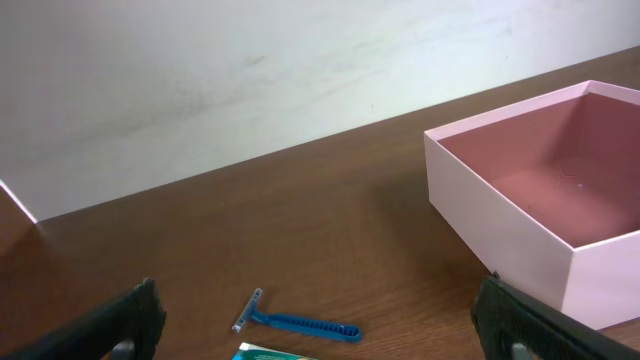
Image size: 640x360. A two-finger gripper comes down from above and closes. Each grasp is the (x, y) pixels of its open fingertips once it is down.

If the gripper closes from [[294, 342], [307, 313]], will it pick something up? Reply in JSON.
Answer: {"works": true}

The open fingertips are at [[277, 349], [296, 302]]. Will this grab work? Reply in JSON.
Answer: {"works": true}

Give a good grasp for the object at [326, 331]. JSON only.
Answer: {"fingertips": [[286, 339], [297, 312]]}

